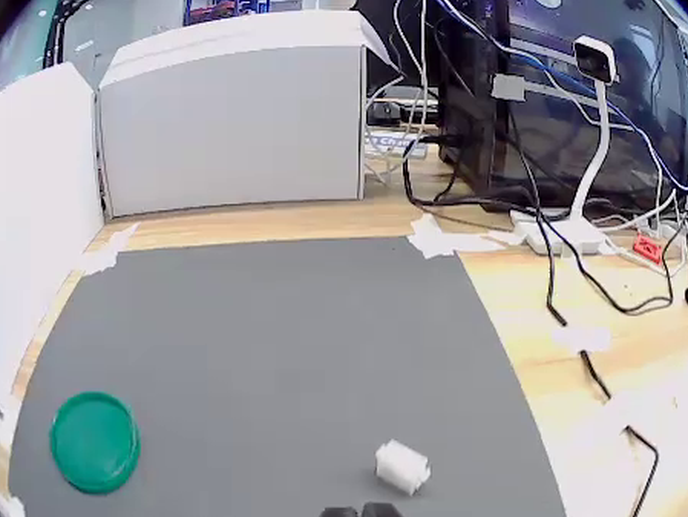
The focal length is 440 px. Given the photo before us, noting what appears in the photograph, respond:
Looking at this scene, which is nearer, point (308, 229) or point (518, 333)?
point (518, 333)

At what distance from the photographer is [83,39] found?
8.928 ft

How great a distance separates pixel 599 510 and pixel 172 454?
0.859ft

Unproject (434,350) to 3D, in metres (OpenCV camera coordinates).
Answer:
(0.062, 0.063, 0.292)

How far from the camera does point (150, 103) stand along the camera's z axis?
16.57 inches

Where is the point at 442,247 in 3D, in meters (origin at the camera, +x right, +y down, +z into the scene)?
(0.094, -0.011, 0.413)

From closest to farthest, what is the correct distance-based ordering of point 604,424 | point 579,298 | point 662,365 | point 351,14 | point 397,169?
point 604,424, point 662,365, point 579,298, point 351,14, point 397,169

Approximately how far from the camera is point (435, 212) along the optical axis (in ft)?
1.573

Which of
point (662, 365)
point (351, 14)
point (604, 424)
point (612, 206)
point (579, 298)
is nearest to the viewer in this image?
point (604, 424)

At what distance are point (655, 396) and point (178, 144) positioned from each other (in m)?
0.549

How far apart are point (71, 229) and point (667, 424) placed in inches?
24.31

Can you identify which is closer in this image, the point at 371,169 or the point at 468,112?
the point at 468,112

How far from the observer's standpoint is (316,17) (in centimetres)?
42.5

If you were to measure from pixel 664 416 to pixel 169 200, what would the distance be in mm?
576

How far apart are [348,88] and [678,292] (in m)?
0.453

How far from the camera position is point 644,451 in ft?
0.595

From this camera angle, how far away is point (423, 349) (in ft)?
0.965

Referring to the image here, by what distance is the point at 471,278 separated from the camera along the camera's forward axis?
367 mm

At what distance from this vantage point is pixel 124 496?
0.577 feet

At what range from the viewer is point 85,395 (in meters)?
0.233

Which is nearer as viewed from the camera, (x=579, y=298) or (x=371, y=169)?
(x=579, y=298)

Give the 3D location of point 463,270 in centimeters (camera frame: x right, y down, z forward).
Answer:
(10.5, 1.0, 37.7)

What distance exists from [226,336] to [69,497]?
198 millimetres
